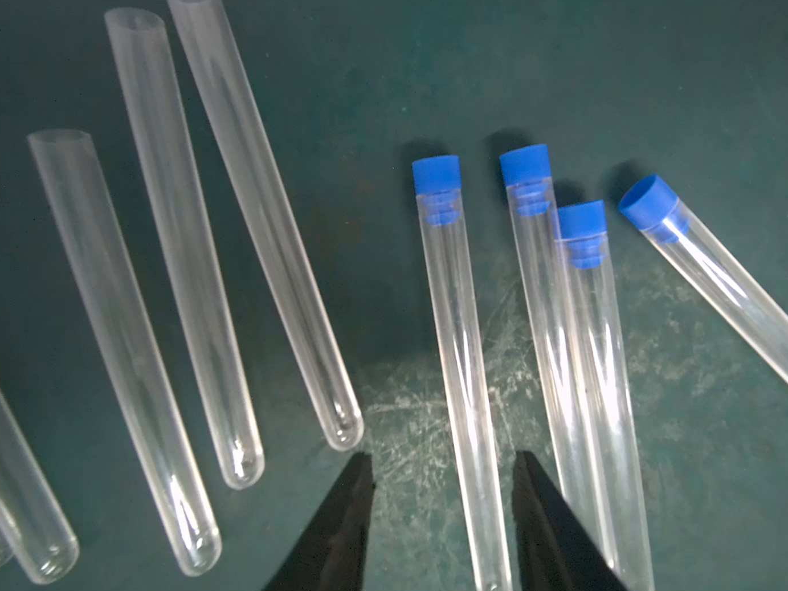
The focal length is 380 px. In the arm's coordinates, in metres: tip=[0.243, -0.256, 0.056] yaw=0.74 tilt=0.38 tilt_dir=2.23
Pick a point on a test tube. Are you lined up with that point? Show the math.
Test tube: at (650, 205)
Spot straight below the gripper: (439, 403)
Gap right in the image ≈ 0.069 m
Gap up in the image ≈ 0.065 m
Image right, in the arm's axes = (cos(yaw), sin(yaw)) = (cos(0.74), sin(0.74)) = (0.738, 0.674)
Image up, in the arm's axes = (-sin(yaw), cos(yaw)) = (-0.674, 0.738)
Move = gap right × image right + gap up × image up = 0.069 × (0.738, 0.674) + 0.065 × (-0.674, 0.738) = (0.007, 0.094) m
Target = tip + move = (0.243, -0.256) + (0.007, 0.094) = (0.250, -0.162) m
Length of the move = √(0.007² + 0.094²) = 0.094 m
Lined up (within 0.02 m)? 0.094 ≥ 0.02, so no
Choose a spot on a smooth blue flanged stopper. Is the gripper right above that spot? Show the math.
Smooth blue flanged stopper: at (582, 221)
Spot straight below the gripper: (439, 403)
Gap right in the image ≈ 0.047 m
Gap up in the image ≈ 0.061 m
Image right, in the arm's axes = (cos(yaw), sin(yaw)) = (cos(0.74), sin(0.74)) = (0.738, 0.674)
Image up, in the arm's axes = (-sin(yaw), cos(yaw)) = (-0.674, 0.738)
Move = gap right × image right + gap up × image up = 0.047 × (0.738, 0.674) + 0.061 × (-0.674, 0.738) = (-0.006, 0.077) m
Target = tip + move = (0.243, -0.256) + (-0.006, 0.077) = (0.237, -0.179) m
Length of the move = √((-0.006)² + 0.077²) = 0.077 m
Lined up (within 0.02 m)? 0.077 ≥ 0.02, so no
